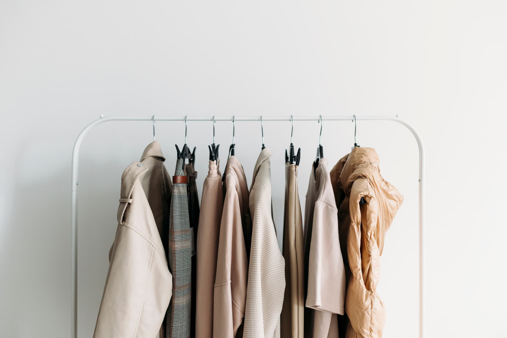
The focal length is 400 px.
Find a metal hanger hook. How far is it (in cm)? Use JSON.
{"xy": [321, 130], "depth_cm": 114.4}
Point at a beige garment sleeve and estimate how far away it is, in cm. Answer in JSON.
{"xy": [325, 262], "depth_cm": 99.8}
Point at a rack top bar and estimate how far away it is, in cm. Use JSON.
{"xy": [248, 117], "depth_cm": 116.4}
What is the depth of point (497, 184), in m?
1.45
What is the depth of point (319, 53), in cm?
144.0
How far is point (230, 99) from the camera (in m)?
1.43
